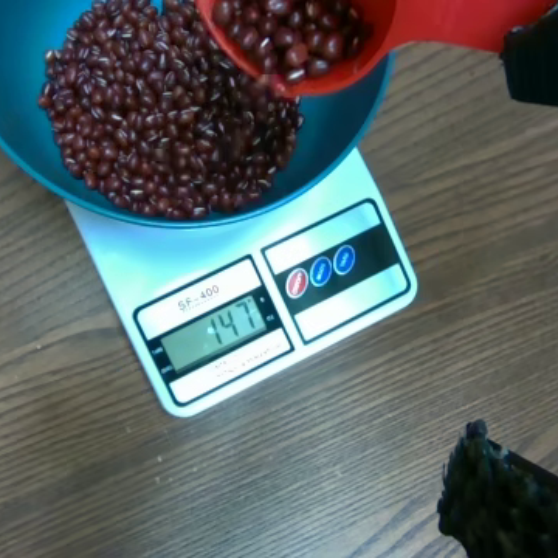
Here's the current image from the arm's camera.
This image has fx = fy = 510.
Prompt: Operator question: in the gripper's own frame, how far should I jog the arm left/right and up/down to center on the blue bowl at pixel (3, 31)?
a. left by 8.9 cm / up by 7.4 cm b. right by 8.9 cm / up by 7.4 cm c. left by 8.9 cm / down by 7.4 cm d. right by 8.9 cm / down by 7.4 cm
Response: a

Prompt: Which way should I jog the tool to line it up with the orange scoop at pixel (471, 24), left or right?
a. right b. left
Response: a

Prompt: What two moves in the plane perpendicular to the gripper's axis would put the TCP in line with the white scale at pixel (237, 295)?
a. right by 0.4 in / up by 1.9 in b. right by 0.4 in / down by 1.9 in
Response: b

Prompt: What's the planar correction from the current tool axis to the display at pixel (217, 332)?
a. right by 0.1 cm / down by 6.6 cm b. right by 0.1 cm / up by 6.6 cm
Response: a

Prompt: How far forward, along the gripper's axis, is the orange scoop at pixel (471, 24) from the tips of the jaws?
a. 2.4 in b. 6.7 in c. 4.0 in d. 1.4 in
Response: a

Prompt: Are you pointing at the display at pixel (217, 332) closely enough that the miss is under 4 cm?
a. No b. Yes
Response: a

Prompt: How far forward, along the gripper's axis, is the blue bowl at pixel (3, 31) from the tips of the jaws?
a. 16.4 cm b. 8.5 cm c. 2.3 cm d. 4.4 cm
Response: a

